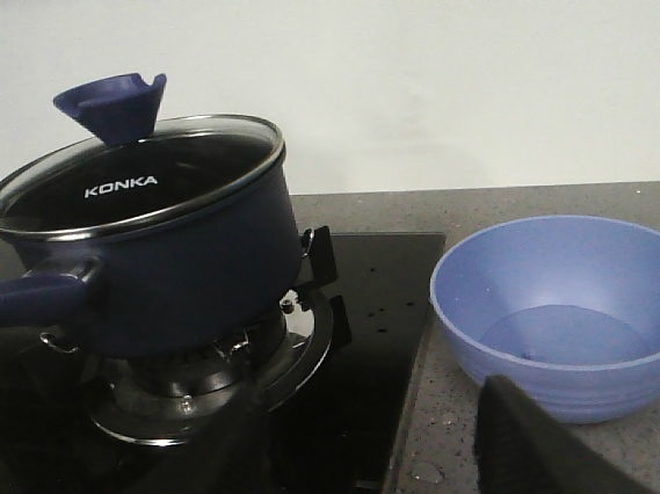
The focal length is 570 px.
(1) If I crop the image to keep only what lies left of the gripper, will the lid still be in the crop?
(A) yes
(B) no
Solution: (A) yes
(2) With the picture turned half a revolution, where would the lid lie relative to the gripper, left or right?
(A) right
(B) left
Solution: (A) right
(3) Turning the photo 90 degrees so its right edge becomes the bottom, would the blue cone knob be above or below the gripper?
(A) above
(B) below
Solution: (A) above
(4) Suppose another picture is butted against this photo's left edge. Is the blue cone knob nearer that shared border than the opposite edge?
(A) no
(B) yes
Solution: (B) yes
